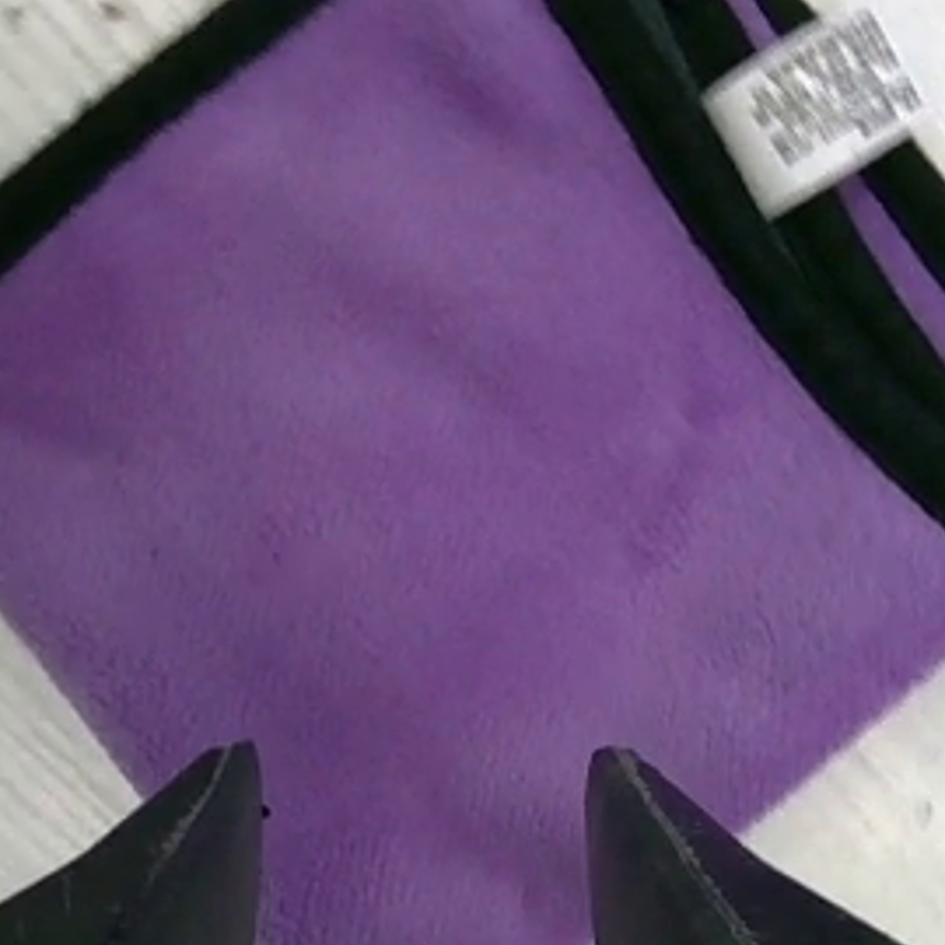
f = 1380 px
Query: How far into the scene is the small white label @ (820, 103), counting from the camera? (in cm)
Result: 20.4 centimetres
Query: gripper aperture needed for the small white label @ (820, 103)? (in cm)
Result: 3.0 centimetres
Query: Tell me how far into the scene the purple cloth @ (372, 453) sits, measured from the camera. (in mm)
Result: 213 millimetres
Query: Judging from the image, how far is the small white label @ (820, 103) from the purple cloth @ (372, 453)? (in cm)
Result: 8.5 centimetres
